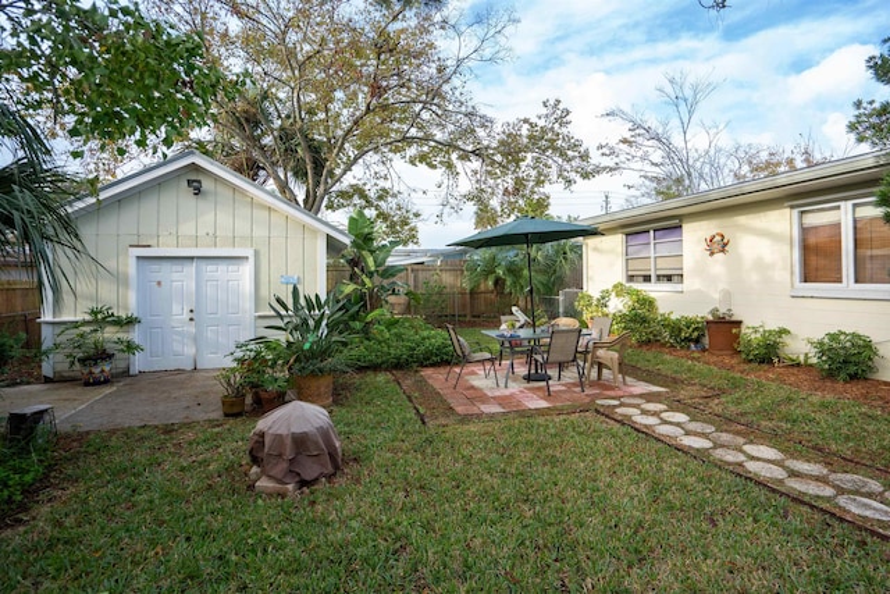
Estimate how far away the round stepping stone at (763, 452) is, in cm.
395.3
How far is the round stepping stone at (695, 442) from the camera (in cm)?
425.0
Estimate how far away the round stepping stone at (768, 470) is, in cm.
359.2
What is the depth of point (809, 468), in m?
3.605
